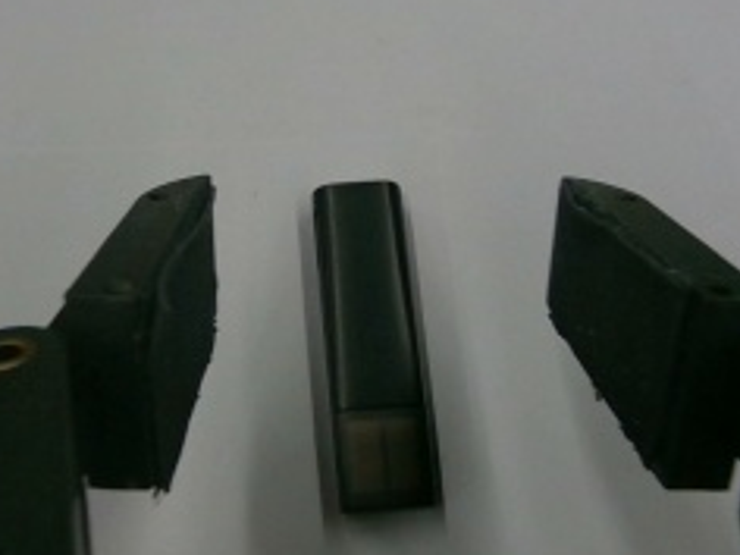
Would you mind estimating how wide the small black stick at (x=374, y=337) is? Reply in plain English.
Answer: Just about 17 millimeters.
Guess the length of the small black stick at (x=374, y=337). Reply in plain English.
Answer: Estimated 60 millimeters.
Can you tell how far the small black stick at (x=374, y=337) is from the camera? Reply in plain English.
Answer: Estimated at 124 millimeters.
